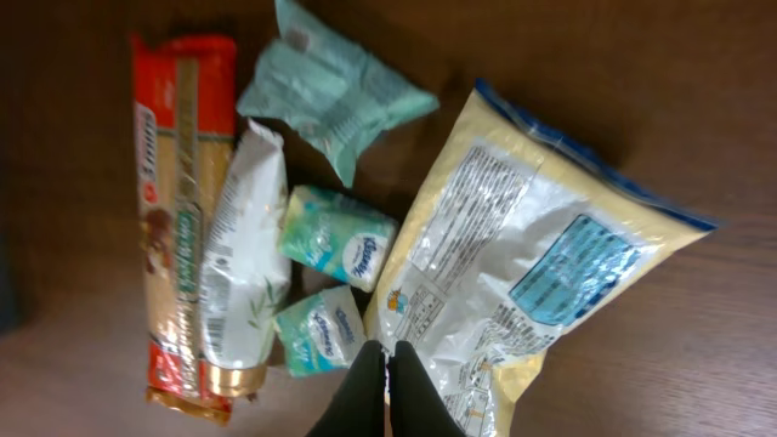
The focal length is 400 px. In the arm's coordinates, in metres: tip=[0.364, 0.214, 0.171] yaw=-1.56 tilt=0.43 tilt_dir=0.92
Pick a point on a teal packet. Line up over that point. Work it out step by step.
Teal packet: at (322, 86)
Spot straight below the gripper: (471, 236)
Gap right in the picture ≈ -0.096 m
Gap up in the picture ≈ 0.089 m
Picture right, in the arm's axes = (cos(yaw), sin(yaw)) = (cos(-1.56), sin(-1.56)) = (0.011, -1.000)
Picture up, in the arm's axes = (-sin(yaw), cos(yaw)) = (1.000, 0.011)
Move = gap right · picture right + gap up · picture up = -0.096 · (0.011, -1.000) + 0.089 · (1.000, 0.011) = (0.088, 0.097) m
Target = tip + move = (0.364, 0.214) + (0.088, 0.097) = (0.452, 0.311) m
Distance to move = √(0.088² + 0.097²) = 0.131 m
Lined up to begin with (within 0.02 m)? 0.131 ≥ 0.02, so no
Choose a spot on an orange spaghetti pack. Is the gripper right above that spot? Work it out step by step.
Orange spaghetti pack: at (185, 71)
Spot straight below the gripper: (471, 236)
Gap right in the picture ≈ -0.203 m
Gap up in the picture ≈ 0.105 m
Picture right, in the arm's axes = (cos(yaw), sin(yaw)) = (cos(-1.56), sin(-1.56)) = (0.011, -1.000)
Picture up, in the arm's axes = (-sin(yaw), cos(yaw)) = (1.000, 0.011)
Move = gap right · picture right + gap up · picture up = -0.203 · (0.011, -1.000) + 0.105 · (1.000, 0.011) = (0.103, 0.204) m
Target = tip + move = (0.364, 0.214) + (0.103, 0.204) = (0.467, 0.418) m
Distance to move = √(0.103² + 0.204²) = 0.229 m
Lined up (within 0.02 m)? 0.229 ≥ 0.02, so no
